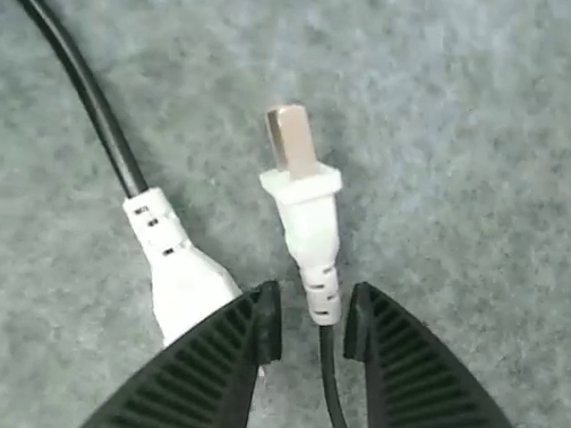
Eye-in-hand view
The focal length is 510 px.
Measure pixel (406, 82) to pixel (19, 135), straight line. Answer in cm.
About 9.2 cm.
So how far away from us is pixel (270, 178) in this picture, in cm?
Roughly 12.1 cm.
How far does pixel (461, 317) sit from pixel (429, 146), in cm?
Best guess: 4.9 cm.
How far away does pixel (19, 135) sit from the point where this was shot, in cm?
Pixel (19, 135) sits about 12.1 cm away.
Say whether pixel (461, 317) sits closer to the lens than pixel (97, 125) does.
No
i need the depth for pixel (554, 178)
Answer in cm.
13.7 cm or so.
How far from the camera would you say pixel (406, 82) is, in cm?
About 12.9 cm.
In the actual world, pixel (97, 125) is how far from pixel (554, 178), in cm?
The distance is about 11.9 cm.
